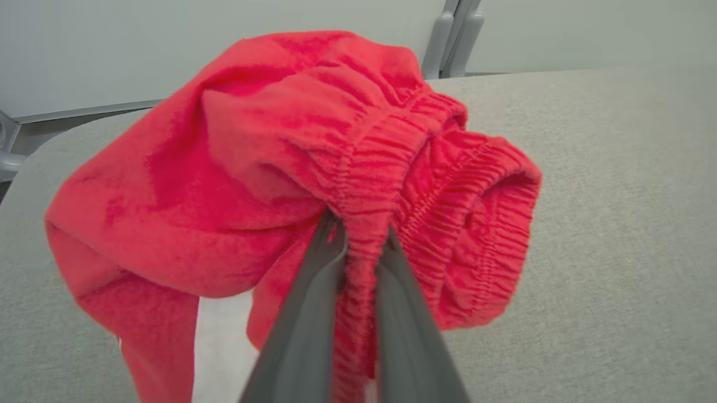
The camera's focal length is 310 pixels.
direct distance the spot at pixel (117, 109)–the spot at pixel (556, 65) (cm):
110.7
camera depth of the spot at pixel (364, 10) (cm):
57.6
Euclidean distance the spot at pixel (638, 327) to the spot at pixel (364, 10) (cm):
61.8
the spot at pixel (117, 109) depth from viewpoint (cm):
64.8
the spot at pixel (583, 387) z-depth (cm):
21.2
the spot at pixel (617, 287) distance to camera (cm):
24.4
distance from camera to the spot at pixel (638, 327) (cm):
23.2
